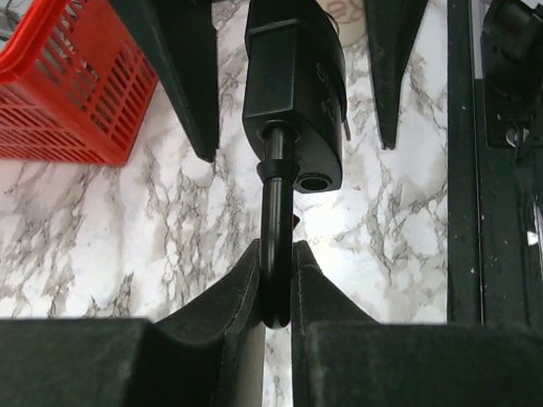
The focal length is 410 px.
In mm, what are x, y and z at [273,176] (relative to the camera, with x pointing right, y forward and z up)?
(1, 115, 8)

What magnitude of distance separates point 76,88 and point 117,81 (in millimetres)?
80

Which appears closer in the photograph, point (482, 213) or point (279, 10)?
point (279, 10)

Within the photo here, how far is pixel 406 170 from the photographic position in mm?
506

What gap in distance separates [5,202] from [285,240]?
0.643 metres

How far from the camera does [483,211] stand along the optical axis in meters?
0.464

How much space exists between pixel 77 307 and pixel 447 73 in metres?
0.578

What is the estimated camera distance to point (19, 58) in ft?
1.239

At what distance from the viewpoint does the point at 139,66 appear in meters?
0.599

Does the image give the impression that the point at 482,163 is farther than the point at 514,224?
Yes

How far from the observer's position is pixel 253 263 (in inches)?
4.73

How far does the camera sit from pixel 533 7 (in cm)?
38.6

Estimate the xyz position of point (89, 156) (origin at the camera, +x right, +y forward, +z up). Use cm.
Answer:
(-24.9, 57.6, 6.5)

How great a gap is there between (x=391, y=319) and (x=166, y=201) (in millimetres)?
325

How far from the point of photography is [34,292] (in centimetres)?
54.6

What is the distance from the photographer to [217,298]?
9.2 cm

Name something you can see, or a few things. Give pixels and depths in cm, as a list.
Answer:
- black padlock [292,88]: 11.5 cm

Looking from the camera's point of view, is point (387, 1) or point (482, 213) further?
point (482, 213)
